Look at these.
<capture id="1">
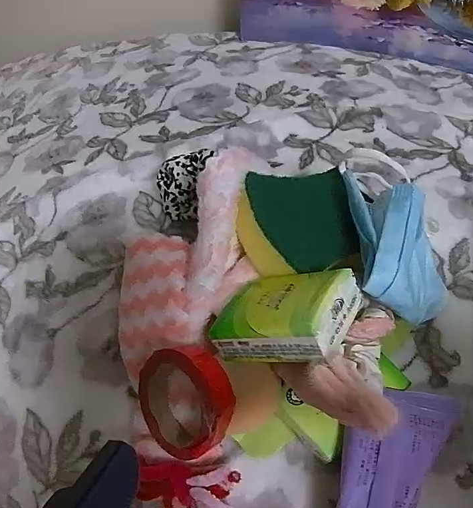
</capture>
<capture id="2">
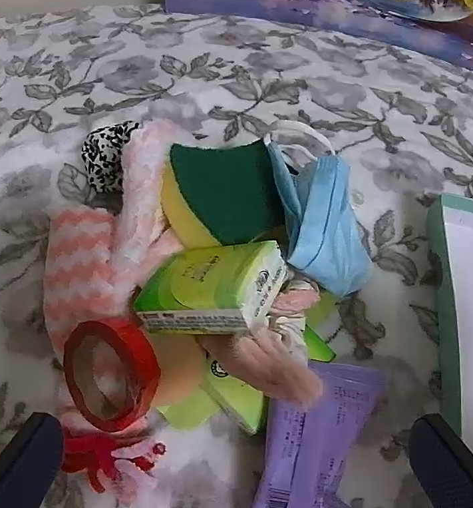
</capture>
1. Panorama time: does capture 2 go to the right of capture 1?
yes
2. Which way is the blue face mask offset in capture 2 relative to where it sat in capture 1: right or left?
left
